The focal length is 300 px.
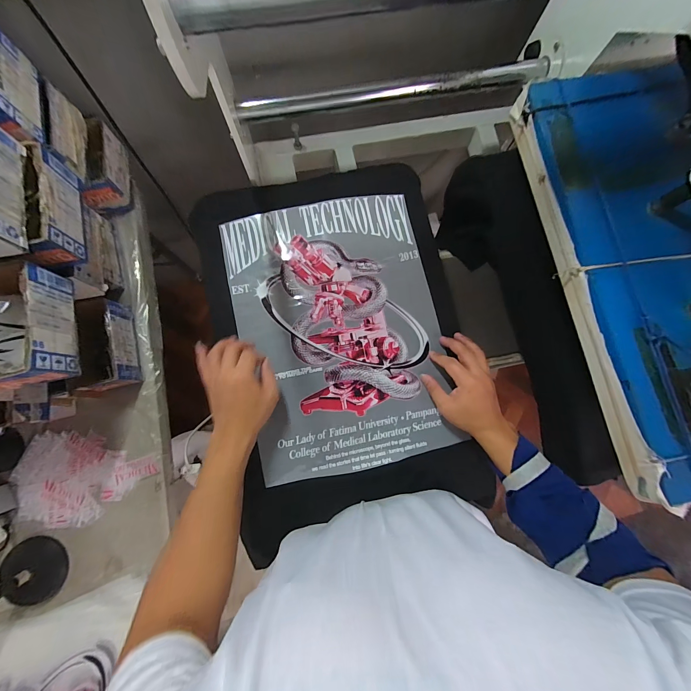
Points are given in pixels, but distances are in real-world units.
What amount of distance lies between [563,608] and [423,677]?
0.10 meters

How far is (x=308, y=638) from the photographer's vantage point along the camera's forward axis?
197 millimetres

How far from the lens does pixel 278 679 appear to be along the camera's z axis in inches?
6.97

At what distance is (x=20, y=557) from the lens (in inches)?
21.24

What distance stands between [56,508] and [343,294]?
0.67 meters

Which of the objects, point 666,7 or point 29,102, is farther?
point 29,102

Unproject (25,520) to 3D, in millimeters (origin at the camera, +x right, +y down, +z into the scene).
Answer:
(-597, 327, 563)

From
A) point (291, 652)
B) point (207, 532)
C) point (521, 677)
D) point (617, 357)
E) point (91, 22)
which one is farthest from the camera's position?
point (91, 22)

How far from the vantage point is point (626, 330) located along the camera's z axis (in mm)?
396

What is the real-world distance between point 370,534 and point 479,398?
0.23 metres

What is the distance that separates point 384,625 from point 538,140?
60.8 cm

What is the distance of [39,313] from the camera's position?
39.8cm

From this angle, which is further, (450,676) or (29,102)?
(29,102)

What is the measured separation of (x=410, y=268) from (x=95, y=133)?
28.12 inches

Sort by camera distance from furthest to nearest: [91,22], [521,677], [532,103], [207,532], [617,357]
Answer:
[91,22], [532,103], [617,357], [207,532], [521,677]

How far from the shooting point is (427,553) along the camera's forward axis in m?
0.27

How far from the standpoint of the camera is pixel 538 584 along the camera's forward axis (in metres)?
0.22

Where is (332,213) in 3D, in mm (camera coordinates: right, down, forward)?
(-24, -233, 532)

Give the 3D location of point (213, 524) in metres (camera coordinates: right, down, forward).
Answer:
(-0.156, 0.212, 0.357)

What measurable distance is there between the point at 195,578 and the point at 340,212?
55.0cm

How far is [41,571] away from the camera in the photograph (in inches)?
21.29

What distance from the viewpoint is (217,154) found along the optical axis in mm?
782

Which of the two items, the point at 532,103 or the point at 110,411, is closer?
the point at 532,103
